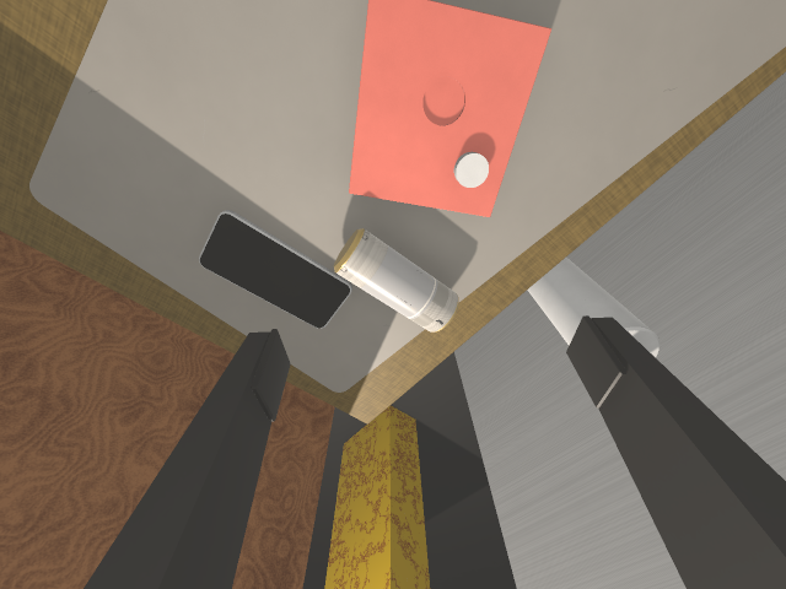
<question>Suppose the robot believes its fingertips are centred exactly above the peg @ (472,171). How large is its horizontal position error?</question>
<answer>roughly 2.5 inches</answer>
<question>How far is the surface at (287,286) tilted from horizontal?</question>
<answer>roughly 0 deg</answer>
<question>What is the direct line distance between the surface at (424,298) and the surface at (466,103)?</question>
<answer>roughly 7.0 inches</answer>
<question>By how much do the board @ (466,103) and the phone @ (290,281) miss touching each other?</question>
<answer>roughly 3.5 inches</answer>
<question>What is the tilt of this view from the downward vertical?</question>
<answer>roughly 30 deg</answer>
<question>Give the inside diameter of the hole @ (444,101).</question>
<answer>roughly 1.4 inches</answer>
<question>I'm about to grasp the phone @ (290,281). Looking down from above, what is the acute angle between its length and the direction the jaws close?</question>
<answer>roughly 38 deg</answer>
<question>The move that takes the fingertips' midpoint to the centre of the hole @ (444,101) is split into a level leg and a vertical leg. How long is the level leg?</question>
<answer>roughly 3.0 inches</answer>
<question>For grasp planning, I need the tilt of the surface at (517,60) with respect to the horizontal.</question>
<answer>roughly 0 deg</answer>
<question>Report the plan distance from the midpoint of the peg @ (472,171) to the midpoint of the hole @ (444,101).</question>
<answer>roughly 2.4 inches</answer>
